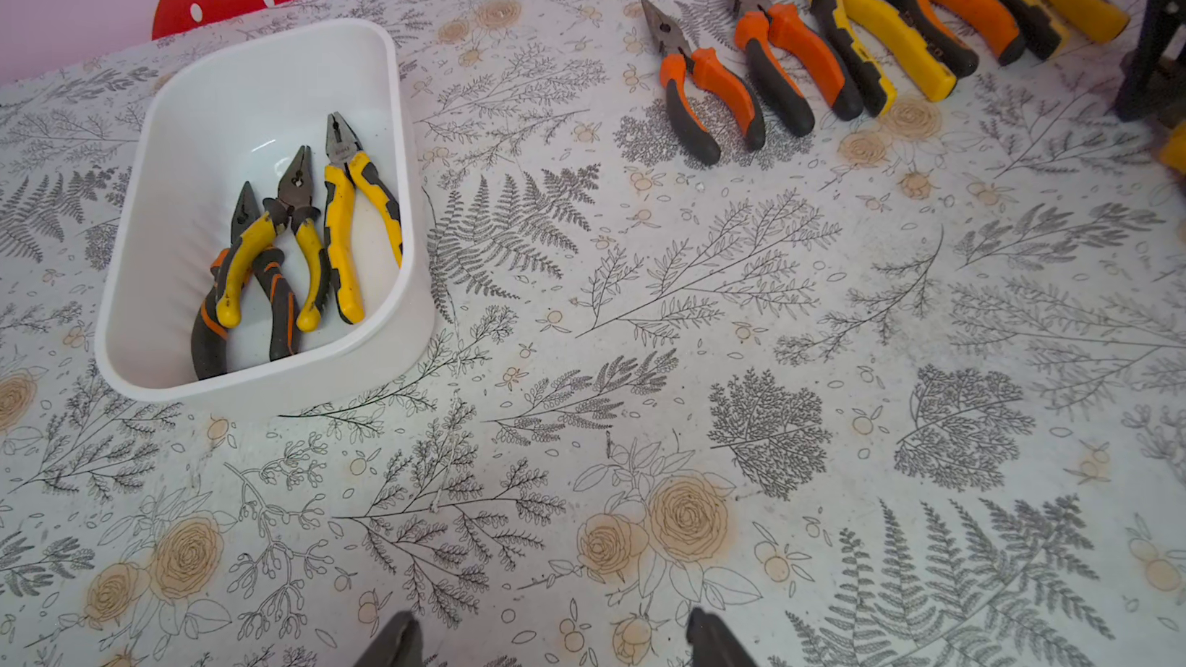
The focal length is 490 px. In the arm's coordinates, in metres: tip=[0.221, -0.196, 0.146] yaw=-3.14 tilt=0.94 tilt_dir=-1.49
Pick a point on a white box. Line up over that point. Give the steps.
White box: pixel (265, 53)
Where the gripper would land: (598, 621)
Error right in the image ≈ -0.204 m
Error up in the image ≈ 0.306 m
Image right, in the arm's axes = (cos(yaw), sin(yaw)) = (cos(-3.14), sin(-3.14)) = (-1.000, -0.002)
Image up, in the arm's axes = (-sin(yaw), cos(yaw)) = (0.002, -1.000)
Move = error right × image right + error up × image up = -0.204 × (-1.000, -0.002) + 0.306 × (0.002, -1.000) = (0.205, -0.306) m
New position = tip + move = (0.221, -0.196) + (0.205, -0.306) = (0.426, -0.502) m
Length of the move = √(0.205² + (-0.306)²) = 0.368 m
Lined up to begin with (within 0.02 m)? 0.368 ≥ 0.02, so no
